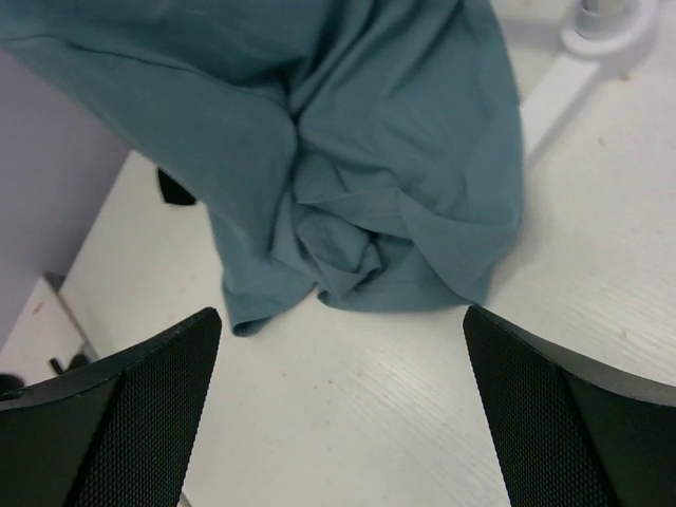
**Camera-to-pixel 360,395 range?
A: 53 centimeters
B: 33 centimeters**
B

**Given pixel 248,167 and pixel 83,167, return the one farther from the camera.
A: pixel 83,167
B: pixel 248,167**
A

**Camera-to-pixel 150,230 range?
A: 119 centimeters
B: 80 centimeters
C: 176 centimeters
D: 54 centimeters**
D

